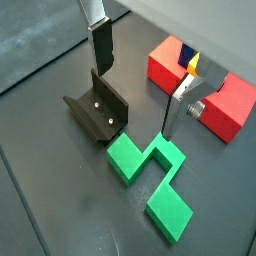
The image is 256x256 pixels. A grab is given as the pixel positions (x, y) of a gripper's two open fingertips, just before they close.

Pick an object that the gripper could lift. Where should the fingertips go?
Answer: [[136, 199], [180, 187]]

